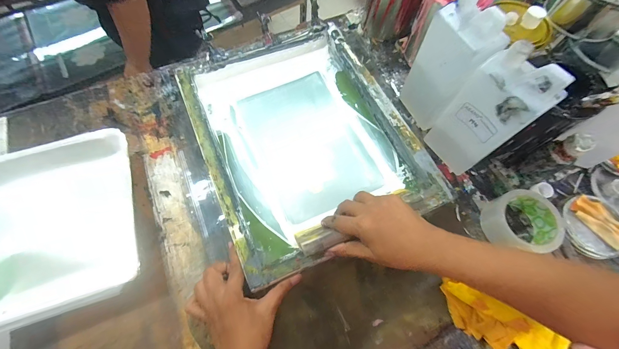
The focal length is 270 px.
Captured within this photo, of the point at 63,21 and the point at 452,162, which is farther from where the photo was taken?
the point at 63,21

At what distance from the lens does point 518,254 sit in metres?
0.304

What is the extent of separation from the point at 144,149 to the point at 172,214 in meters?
0.148

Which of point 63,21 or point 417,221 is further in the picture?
point 63,21

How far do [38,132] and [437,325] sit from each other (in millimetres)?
791

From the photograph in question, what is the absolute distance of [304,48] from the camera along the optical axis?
587 millimetres

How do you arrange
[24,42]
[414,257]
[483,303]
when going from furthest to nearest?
[24,42]
[483,303]
[414,257]

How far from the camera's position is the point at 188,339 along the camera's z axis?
0.385 metres

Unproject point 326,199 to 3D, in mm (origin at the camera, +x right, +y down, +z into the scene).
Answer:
(31, 44, 474)

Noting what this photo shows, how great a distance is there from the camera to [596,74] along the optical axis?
38.1 cm

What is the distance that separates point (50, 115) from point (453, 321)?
822 millimetres

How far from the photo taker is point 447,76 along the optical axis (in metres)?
0.416

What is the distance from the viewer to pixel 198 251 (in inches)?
17.13

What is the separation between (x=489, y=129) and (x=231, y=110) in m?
0.448

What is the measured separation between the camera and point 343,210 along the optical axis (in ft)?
1.268

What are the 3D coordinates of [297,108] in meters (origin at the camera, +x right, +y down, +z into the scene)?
(-0.025, -0.137, 0.550)

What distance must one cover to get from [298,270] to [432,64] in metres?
0.388

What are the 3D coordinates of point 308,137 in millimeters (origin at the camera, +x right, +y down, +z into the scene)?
(-1, -71, 521)

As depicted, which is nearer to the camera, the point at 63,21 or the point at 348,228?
the point at 348,228

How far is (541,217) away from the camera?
1.432ft

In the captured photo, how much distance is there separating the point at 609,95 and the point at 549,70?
10.4 cm

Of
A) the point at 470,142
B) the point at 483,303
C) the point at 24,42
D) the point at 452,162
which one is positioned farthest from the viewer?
the point at 24,42

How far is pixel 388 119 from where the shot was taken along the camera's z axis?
49.4 centimetres
